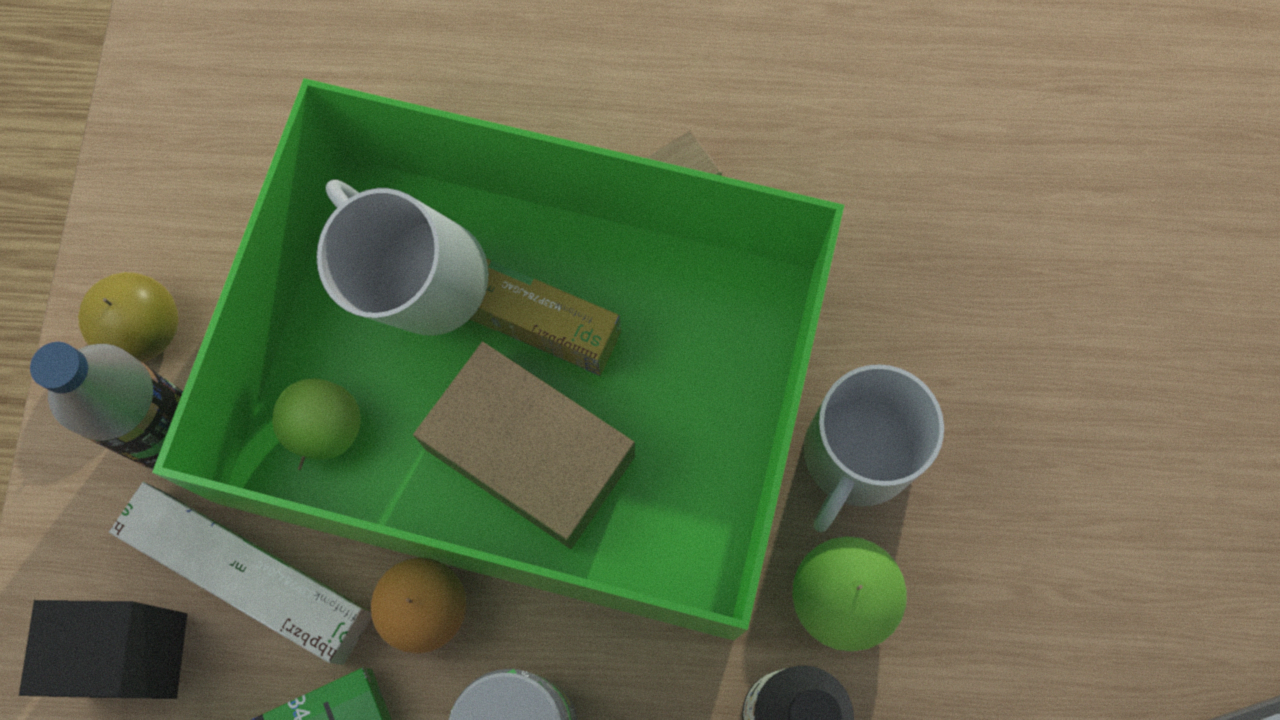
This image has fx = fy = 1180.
Query: Estimate the true distance between the spot at pixel 712,649 and the spot at pixel 629,312. Report lengths in centimeters. Leave out the unit.
Result: 26.4
Query: Could you estimate how far the spot at pixel 748,686 is from the camera in centimeters? Leave out the unit.
Result: 84.7
Query: the depth at the box at 242,574 in centimeters? Leave out the unit.
Result: 82.9
